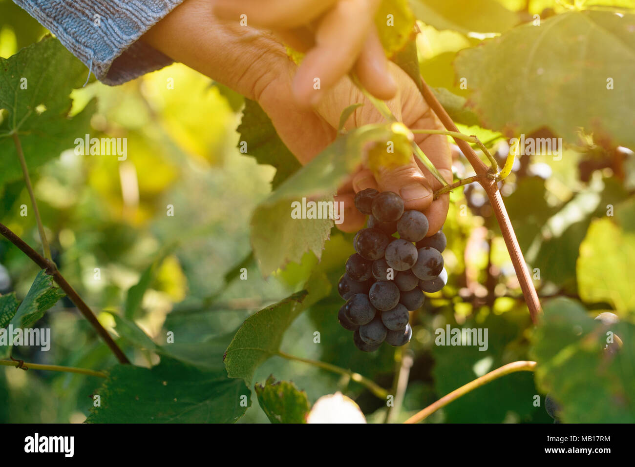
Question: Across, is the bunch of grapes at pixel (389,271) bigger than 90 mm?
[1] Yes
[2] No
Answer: [2] No

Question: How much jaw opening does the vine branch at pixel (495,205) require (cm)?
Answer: 0.7 cm

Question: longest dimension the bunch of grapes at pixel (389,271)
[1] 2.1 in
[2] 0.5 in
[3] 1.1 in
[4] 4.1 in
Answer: [4] 4.1 in

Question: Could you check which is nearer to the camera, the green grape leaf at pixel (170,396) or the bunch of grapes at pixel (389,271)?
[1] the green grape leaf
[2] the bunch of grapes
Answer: [2] the bunch of grapes

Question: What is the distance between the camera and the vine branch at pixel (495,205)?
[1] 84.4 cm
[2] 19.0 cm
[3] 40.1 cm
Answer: [3] 40.1 cm

